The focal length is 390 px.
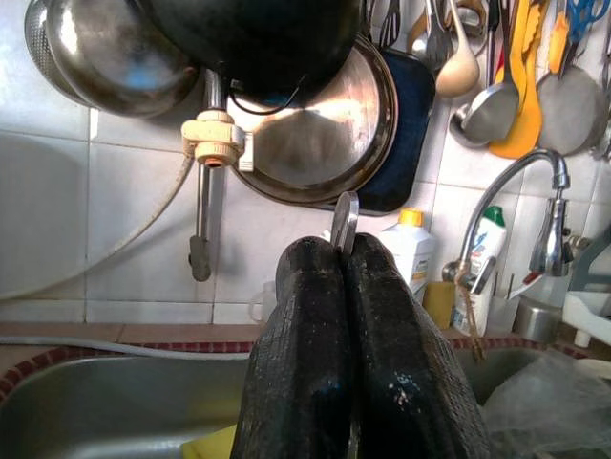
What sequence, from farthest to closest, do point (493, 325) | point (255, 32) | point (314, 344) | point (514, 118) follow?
1. point (493, 325)
2. point (514, 118)
3. point (255, 32)
4. point (314, 344)

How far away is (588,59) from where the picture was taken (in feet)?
2.41

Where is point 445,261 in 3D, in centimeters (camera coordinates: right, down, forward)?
(26.7, 6.5, 74.7)

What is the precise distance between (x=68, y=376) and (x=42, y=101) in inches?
14.52

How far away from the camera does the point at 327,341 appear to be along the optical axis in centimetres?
6.1

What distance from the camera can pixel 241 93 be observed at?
515mm

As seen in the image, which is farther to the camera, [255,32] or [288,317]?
[255,32]

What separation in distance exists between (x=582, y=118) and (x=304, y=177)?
0.59 meters

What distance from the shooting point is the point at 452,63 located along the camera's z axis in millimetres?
585

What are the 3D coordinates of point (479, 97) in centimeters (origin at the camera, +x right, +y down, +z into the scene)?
(27.2, -20.9, 60.5)

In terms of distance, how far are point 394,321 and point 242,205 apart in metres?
0.56

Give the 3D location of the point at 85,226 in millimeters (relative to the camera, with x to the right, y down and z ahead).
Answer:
(-328, -3, 556)

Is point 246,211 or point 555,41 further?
point 555,41

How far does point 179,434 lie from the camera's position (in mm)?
559

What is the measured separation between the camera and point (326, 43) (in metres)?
0.43

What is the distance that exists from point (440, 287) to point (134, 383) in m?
0.54

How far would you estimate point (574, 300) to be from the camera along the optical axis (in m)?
0.73

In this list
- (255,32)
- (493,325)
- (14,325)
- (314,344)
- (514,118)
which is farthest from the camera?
(493,325)

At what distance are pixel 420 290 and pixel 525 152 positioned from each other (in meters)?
0.34

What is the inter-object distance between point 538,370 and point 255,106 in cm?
65.6

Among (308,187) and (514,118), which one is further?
(514,118)

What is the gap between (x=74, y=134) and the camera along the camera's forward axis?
53.4cm

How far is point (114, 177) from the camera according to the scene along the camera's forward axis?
55.5cm
